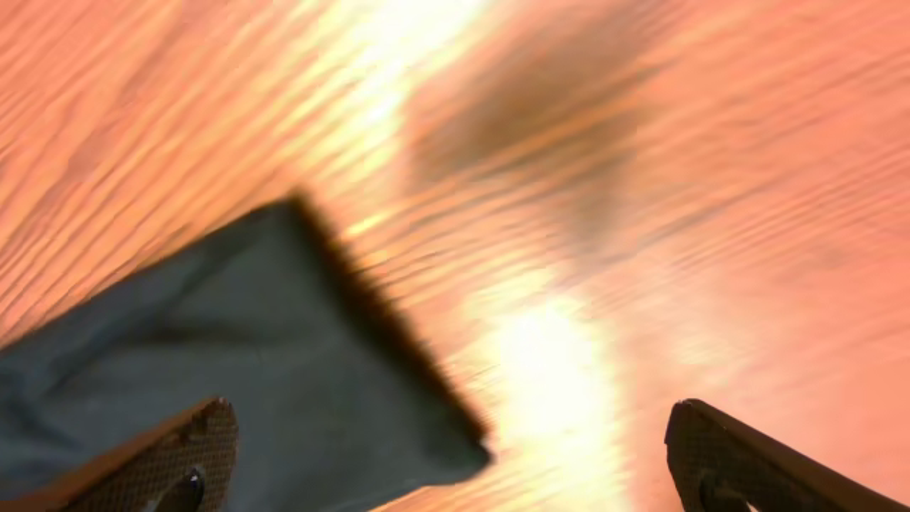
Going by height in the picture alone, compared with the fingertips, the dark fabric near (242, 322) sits higher.
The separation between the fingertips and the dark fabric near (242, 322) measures 198 mm.
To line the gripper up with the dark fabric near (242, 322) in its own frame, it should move 117 mm left and 69 mm down.
